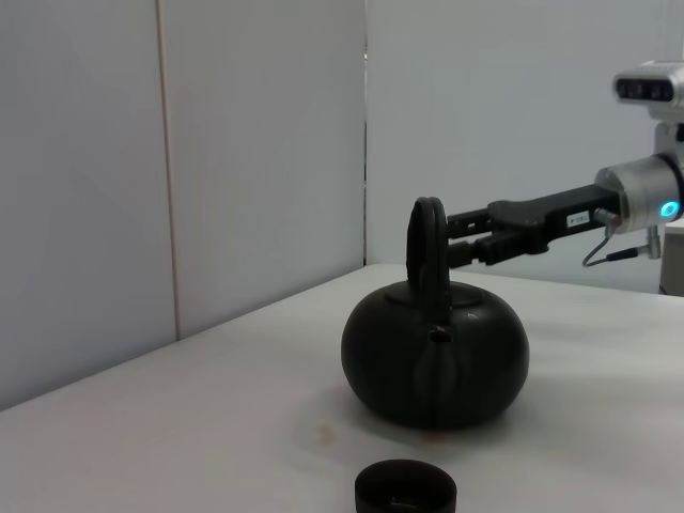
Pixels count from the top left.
Operator: What distance is the point at (464, 157) from the camera at? Roughly is fine. Tell me briefly.
Robot: Roughly 0.88 m from the viewpoint.
Operator: Depth check: which is nearer the camera, the point at (425, 262) or the point at (100, 87)? Answer in a sentence.
Robot: The nearer one is the point at (425, 262).
Operator: I'm wondering how far the point at (179, 239) is from the point at (425, 262). Roughly is fine. Tell me briefly.
Robot: ~0.29 m
Operator: Let me know the depth of the point at (514, 357). Roughly is fine. Answer in a sentence.
Robot: The point at (514, 357) sits about 0.43 m away.
Operator: How far does the point at (264, 238) lie from the point of view of this shot? Roughly is fine. Tell me briefly.
Robot: Estimated at 0.75 m.
Operator: The point at (421, 424) and the point at (179, 239): which one is nearer to the camera? Answer in a sentence.
Robot: The point at (421, 424) is closer.
